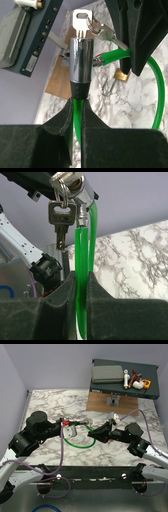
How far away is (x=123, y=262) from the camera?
0.575 meters

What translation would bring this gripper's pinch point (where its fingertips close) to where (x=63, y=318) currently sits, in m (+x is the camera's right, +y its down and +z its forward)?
(-0.009, 0.008, -0.087)

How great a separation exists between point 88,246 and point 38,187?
0.413ft

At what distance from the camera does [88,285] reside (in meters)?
0.106

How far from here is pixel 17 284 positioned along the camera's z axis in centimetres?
60.8

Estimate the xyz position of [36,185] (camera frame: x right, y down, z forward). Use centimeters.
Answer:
(-6.2, -9.3, 18.3)

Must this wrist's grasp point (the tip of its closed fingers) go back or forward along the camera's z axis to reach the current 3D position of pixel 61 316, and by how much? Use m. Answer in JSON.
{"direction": "back", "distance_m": 0.091}

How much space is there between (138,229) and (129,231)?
4.8 cm

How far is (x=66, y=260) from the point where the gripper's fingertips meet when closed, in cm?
52.3

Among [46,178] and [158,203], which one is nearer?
[46,178]

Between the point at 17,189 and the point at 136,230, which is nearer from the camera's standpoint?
the point at 17,189

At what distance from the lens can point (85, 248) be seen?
114mm

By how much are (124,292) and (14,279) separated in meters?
0.486

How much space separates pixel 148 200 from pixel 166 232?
0.624ft

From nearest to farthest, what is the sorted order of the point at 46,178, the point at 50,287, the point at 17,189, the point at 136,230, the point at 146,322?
the point at 146,322 → the point at 46,178 → the point at 50,287 → the point at 17,189 → the point at 136,230

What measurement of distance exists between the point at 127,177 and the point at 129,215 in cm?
18.9

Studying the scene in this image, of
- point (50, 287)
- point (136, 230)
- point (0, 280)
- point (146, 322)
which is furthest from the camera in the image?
point (136, 230)

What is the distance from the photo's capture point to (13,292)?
1.902 feet

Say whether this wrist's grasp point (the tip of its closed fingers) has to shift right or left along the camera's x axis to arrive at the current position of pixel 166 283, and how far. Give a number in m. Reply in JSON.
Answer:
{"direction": "right", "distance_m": 0.286}

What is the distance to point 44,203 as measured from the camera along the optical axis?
0.638 meters

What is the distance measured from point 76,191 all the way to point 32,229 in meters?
0.661

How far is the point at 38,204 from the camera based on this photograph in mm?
636

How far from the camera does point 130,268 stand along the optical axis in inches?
21.44

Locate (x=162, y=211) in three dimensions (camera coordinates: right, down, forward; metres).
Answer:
(0.447, -0.256, 0.759)

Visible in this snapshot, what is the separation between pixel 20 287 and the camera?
59.5 centimetres

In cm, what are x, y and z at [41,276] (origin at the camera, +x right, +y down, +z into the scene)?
(-14.2, 6.7, 46.1)

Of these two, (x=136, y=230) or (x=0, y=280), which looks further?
(x=136, y=230)
